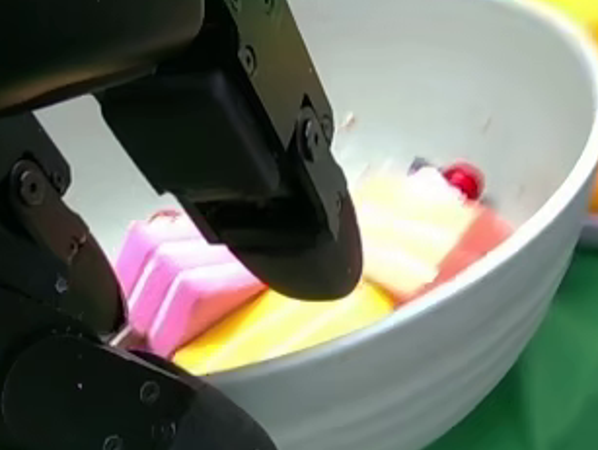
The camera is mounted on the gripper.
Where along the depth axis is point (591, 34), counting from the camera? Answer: Approx. 0.282 meters
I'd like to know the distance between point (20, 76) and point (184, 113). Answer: Approx. 0.063 meters
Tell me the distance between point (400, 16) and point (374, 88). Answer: Approx. 0.029 meters
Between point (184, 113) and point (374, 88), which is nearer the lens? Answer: Point (184, 113)
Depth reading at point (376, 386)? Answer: Approx. 0.168 meters
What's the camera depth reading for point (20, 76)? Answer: Approx. 0.079 meters
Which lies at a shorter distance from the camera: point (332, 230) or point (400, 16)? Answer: Point (332, 230)
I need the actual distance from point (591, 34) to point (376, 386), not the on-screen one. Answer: Approx. 0.175 meters
